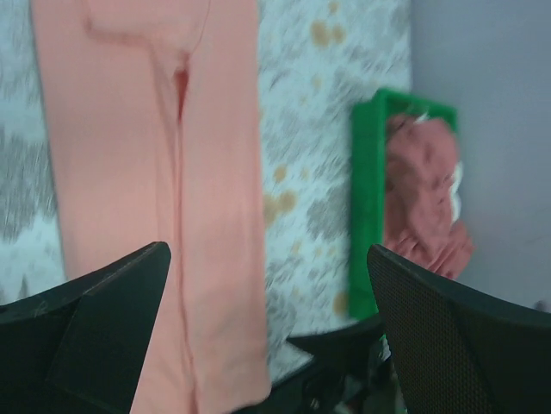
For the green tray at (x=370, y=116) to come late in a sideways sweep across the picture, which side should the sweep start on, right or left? left
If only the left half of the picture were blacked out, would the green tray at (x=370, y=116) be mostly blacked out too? no
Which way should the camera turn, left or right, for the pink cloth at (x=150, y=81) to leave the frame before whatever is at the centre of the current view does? right
